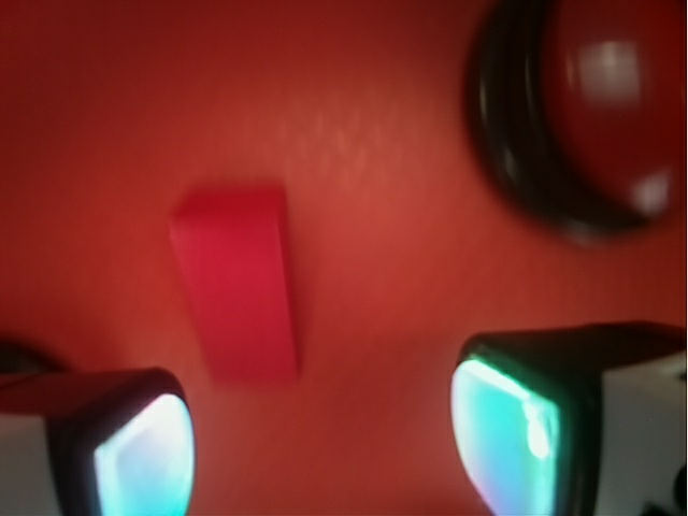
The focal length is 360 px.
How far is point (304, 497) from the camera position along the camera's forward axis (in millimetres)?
128

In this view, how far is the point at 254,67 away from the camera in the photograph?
104mm

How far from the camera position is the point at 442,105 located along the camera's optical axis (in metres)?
0.106

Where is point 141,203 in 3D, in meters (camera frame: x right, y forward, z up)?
(-0.059, 0.111, 0.019)

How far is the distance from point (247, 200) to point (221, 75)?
0.039 metres

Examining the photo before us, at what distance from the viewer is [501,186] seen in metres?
0.110

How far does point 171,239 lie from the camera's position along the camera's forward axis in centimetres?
11.2

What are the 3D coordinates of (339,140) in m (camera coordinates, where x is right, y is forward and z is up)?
(0.004, 0.108, 0.038)

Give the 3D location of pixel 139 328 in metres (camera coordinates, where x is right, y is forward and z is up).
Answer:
(-0.063, 0.116, -0.022)

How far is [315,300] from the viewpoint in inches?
4.56

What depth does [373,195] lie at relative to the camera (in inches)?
4.35

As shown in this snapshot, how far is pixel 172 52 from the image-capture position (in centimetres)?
10.2

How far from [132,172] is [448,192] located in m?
0.100

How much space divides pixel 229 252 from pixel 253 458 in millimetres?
78

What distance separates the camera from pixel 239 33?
102mm

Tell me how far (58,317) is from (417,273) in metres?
0.122

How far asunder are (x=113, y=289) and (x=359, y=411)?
0.093 metres

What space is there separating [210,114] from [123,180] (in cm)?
3.5
